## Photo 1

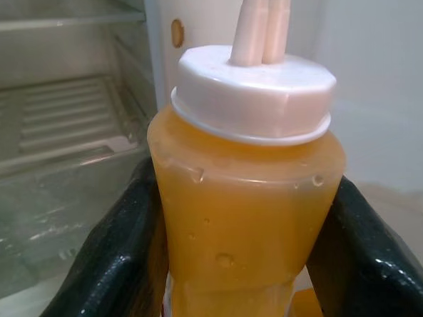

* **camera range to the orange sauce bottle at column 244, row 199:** 5.6cm
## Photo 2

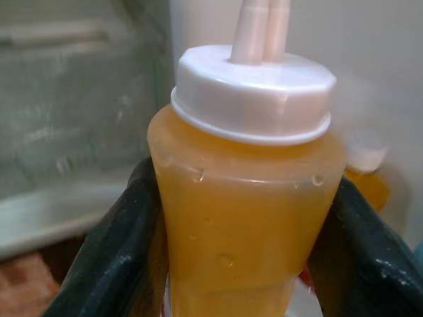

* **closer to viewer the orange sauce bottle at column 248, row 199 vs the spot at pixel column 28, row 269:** the orange sauce bottle at column 248, row 199
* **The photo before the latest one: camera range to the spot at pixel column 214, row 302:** 7.8cm
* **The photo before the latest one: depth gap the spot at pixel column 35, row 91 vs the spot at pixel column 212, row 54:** 38.5cm
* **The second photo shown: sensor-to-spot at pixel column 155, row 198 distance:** 6.6cm
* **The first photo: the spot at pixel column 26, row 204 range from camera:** 39.6cm
